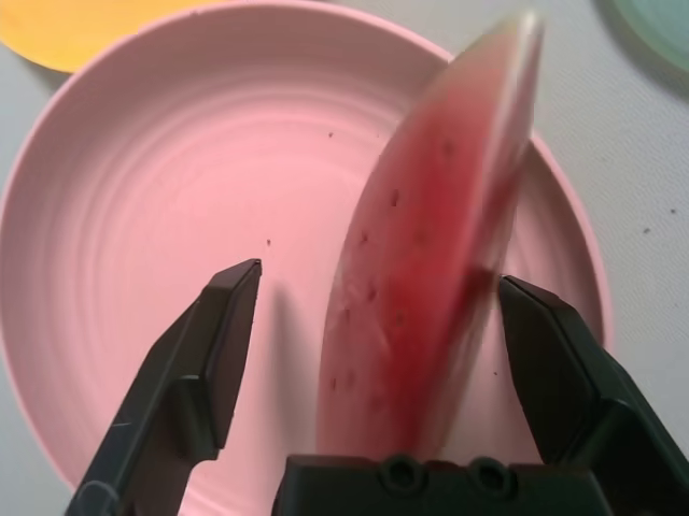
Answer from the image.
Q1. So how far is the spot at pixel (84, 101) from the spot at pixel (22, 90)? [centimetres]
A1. 6.7 cm

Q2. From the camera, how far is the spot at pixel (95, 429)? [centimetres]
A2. 16.1 cm

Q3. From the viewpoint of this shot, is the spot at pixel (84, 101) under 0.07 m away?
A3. no

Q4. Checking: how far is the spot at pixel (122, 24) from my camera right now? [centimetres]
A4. 13.7 cm

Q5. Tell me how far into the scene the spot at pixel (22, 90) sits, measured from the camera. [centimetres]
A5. 16.9 cm

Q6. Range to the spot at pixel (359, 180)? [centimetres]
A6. 12.6 cm

